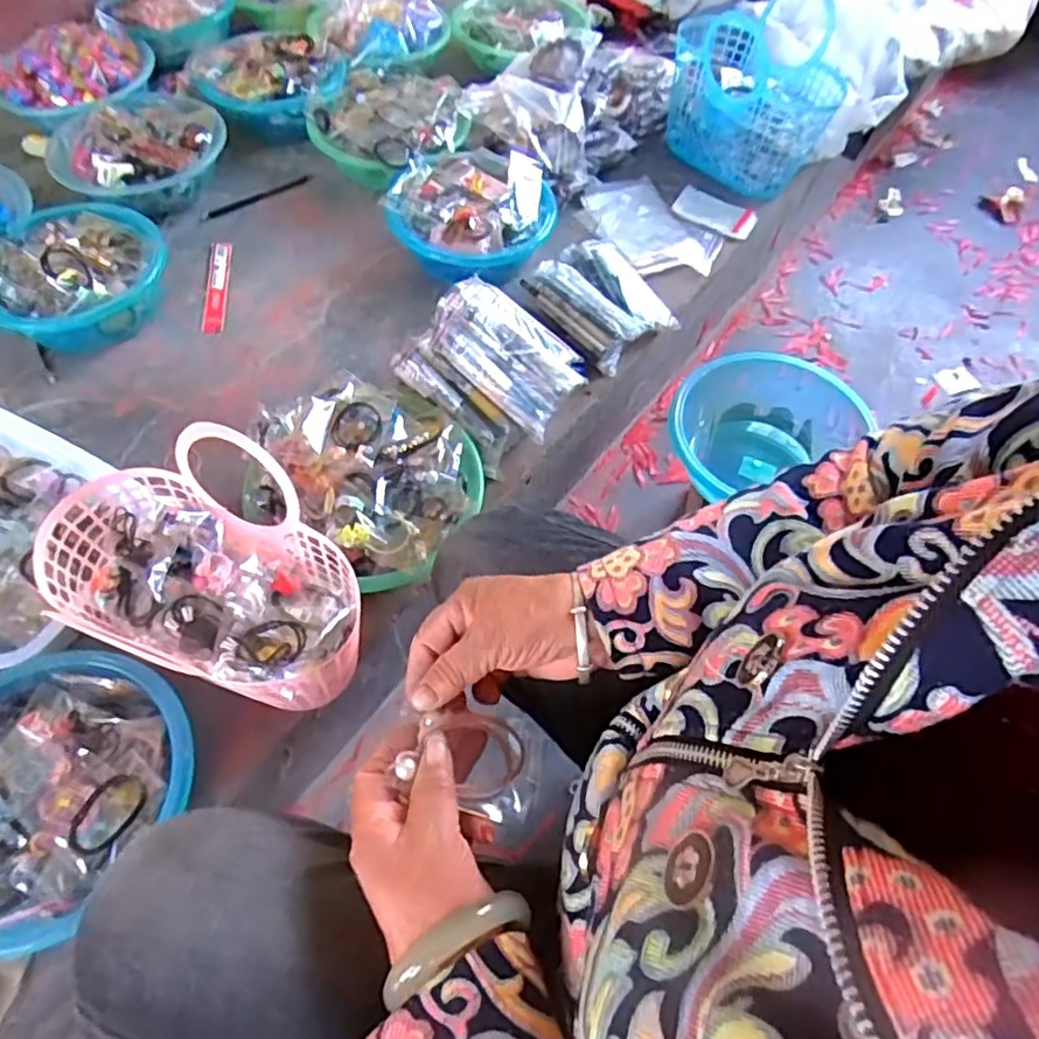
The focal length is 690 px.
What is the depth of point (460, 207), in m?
0.912
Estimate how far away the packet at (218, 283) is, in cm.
94.4
